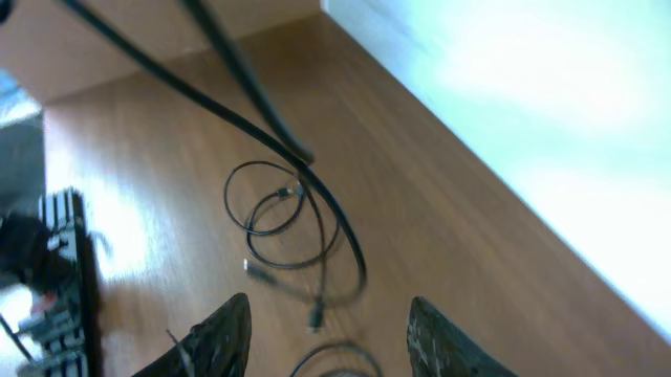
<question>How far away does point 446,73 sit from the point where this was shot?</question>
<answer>67.3 centimetres</answer>
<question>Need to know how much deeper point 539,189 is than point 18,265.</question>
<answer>13.4 centimetres</answer>
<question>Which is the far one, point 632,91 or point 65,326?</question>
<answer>point 65,326</answer>
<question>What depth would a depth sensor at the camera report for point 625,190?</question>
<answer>44.8 centimetres</answer>
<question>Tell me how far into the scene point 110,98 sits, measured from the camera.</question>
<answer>85.5 centimetres</answer>
